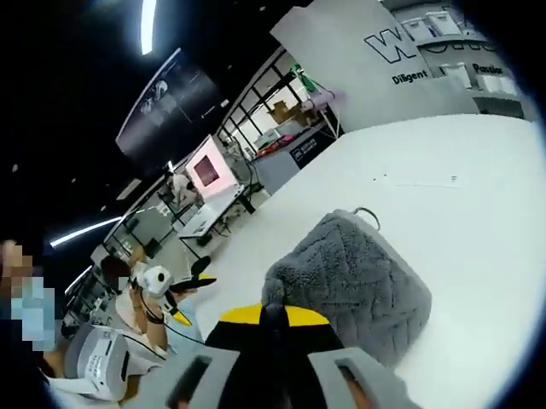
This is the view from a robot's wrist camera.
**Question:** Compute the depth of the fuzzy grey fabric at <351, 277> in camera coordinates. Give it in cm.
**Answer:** 10.4 cm.

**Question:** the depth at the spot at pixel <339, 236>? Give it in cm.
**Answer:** The spot at pixel <339, 236> sits about 11.4 cm away.

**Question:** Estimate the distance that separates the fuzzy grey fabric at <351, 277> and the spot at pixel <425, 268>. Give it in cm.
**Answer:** Roughly 19.3 cm.

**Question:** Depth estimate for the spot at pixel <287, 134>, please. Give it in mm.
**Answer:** Around 2581 mm.

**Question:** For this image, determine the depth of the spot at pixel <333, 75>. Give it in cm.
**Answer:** Its depth is about 182.8 cm.

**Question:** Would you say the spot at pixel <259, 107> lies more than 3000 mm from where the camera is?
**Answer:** Yep

